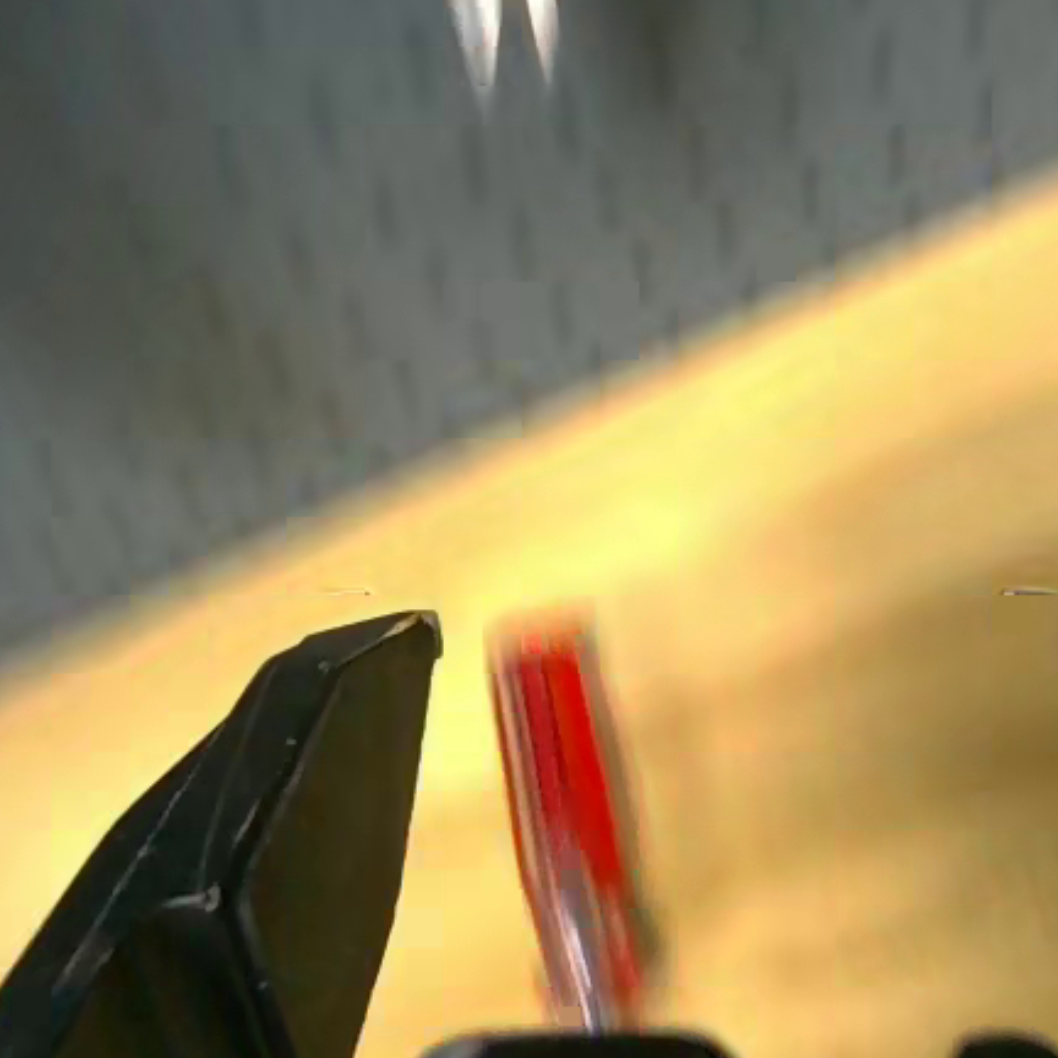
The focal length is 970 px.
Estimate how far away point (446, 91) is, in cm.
21.2
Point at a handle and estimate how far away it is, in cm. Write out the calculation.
Pixel: (569, 816)
Edges: (512, 830), (630, 811)
Span in the image = sqrt((630 - 512)**2 + (830 - 811)**2) = 120 px
Real span ~ 2.6 cm
Distance from the camera = focal length * real span / span in the image = 970 * 2.6 / 120 = 21.0 cm
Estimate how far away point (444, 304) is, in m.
0.257
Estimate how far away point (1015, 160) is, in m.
0.261
